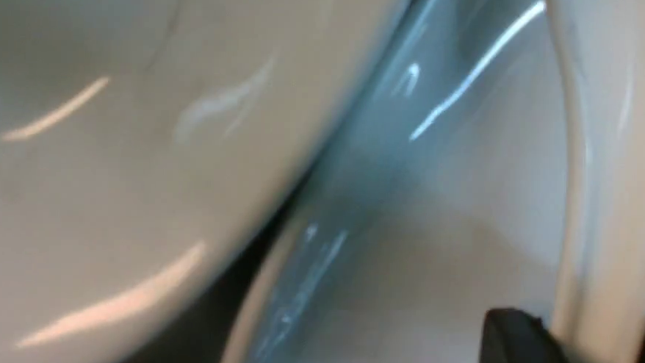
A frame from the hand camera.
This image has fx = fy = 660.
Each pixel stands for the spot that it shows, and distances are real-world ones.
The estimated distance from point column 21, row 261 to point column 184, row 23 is 45 mm.
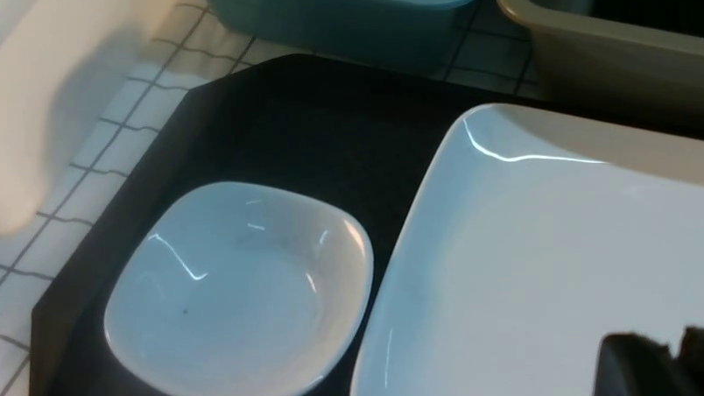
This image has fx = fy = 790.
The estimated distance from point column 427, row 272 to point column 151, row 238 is 150 mm.
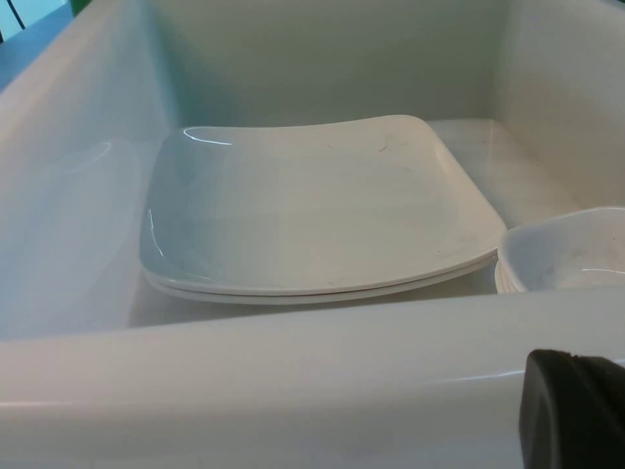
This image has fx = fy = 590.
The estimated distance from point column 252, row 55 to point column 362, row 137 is 137 mm.
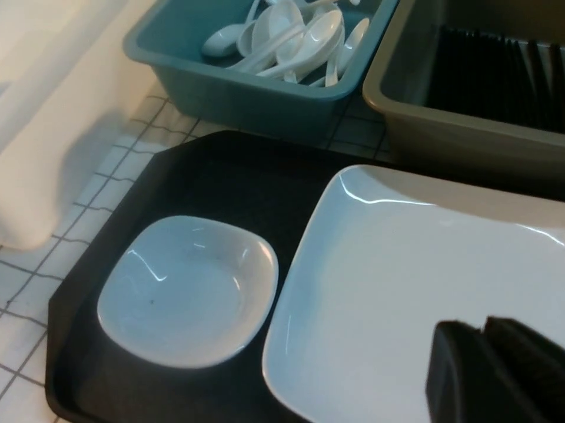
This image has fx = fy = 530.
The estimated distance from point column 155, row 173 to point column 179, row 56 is 149 mm.
